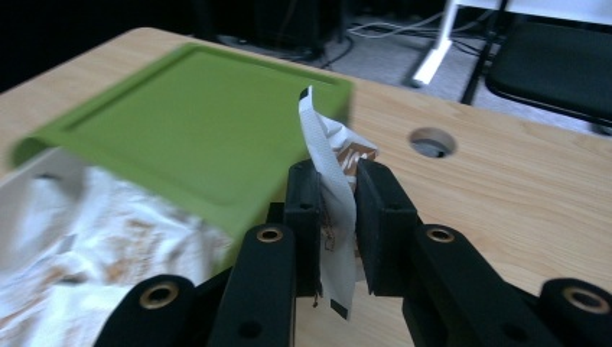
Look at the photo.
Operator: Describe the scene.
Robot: A black two-fingered gripper holds up a white packet with brown markings over a light wood table. To the left are a green lid and a pale container filled with similar packets. Behind the table are a dark seat, cables and a grey floor.
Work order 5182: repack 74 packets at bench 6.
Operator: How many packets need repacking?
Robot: The work order calls for 74 packets to be repacked.
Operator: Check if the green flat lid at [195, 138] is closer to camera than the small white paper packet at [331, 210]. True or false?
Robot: false
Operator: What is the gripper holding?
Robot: A small white paper packet with brown print
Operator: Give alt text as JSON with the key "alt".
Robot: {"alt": "A black gripper holds a white packet above a wooden table, near a green lid and a bin of similar packets."}
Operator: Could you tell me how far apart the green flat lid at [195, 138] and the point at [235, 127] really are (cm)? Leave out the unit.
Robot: 2
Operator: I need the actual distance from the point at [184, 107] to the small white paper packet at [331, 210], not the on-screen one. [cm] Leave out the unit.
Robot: 13
